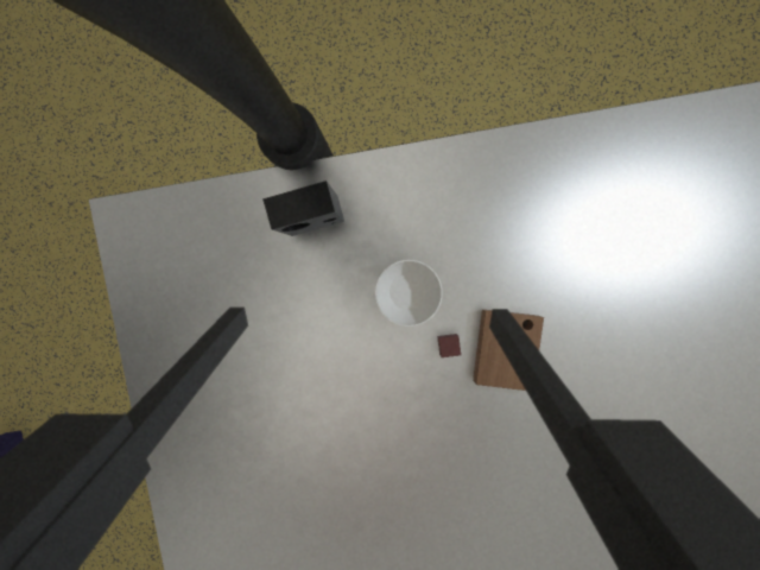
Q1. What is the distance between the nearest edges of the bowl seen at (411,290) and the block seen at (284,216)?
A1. 9.4 cm.

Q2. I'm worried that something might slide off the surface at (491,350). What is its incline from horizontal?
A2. 0 deg.

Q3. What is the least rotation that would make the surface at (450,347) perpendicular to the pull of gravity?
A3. 0 deg.

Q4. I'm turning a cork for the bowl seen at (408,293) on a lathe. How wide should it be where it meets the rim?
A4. 9.0 cm.

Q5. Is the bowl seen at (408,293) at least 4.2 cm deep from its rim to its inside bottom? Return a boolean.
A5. False

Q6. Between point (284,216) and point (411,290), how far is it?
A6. 20.5 cm.

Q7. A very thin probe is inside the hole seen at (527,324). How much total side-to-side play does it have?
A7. 1.6 cm.

